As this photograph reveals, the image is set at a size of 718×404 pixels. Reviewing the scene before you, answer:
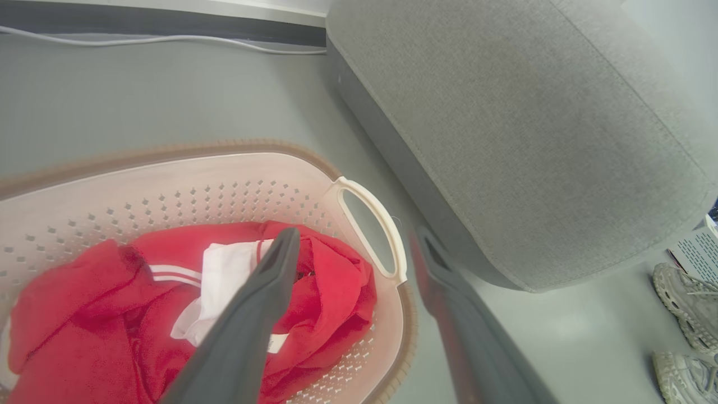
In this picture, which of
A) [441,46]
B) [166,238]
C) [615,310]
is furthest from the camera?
[615,310]

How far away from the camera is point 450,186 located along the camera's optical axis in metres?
0.36

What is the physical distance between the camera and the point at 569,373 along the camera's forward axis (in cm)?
46.1

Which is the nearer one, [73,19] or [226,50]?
[73,19]

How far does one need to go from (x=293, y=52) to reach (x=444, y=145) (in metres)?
0.45

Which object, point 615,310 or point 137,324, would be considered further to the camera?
point 615,310

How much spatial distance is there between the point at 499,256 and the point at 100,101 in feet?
1.83

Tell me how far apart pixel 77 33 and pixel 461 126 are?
56.2 centimetres

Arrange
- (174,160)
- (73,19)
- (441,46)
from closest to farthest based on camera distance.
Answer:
(174,160) → (441,46) → (73,19)

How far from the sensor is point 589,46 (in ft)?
0.79

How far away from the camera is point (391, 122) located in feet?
1.28

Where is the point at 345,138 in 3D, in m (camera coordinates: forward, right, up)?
(0.556, -0.029, 0.153)

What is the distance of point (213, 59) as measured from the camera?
0.48 metres

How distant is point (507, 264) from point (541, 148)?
0.462 feet

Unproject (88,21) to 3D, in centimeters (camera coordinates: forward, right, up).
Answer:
(37.7, -40.8, 28.9)

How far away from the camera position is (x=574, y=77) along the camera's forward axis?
0.25 m

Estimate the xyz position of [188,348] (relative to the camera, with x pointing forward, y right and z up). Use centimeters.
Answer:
(23.6, -15.2, -11.9)

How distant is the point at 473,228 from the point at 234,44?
1.818ft

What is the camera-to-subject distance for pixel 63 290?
19.3 cm

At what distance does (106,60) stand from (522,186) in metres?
0.59

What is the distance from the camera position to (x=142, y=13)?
412 mm

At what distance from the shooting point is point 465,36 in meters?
0.30

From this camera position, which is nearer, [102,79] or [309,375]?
[309,375]
